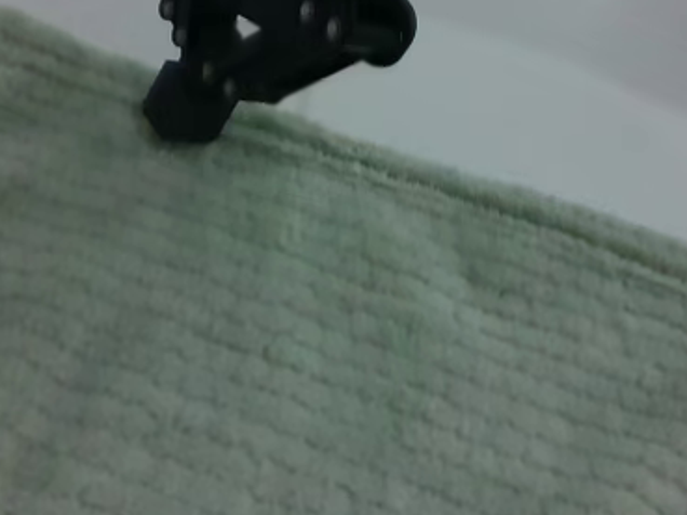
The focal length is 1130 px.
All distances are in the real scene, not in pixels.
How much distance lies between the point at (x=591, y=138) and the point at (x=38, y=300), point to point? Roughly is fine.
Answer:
19 cm
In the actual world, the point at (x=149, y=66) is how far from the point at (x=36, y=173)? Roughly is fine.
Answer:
7 cm
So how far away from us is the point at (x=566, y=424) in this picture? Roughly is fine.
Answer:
29 cm
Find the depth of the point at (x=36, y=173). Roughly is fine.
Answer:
30 cm
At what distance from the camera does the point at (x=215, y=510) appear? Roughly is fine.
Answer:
25 cm
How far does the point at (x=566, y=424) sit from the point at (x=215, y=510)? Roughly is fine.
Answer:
9 cm
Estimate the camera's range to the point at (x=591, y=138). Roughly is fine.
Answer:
38 cm
